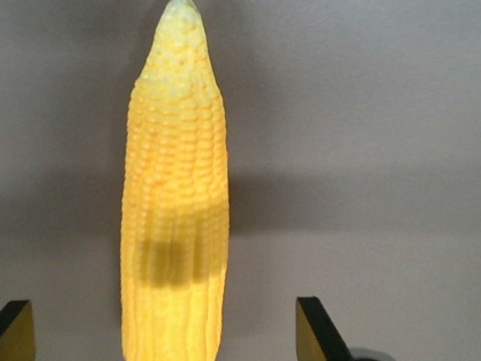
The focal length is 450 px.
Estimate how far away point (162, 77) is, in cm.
16.8
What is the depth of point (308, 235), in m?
0.222
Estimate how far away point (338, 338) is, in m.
0.120
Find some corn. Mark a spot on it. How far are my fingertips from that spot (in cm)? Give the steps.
Where the fingertips would meet: at (166, 303), depth ≈ 16.4 cm
Corn: at (175, 185), depth ≈ 17.4 cm
Forward = object depth − fingertip depth = 17.4 − 16.4 = 1.0 cm
Right of the fingertips ≈ 0.3 cm
Down from the fingertips ≈ -4.3 cm
Straight-line distance = √(forward² + right² + down²) = √(1.0² + 0.3² + (-4.3)²) = 4.4 cm
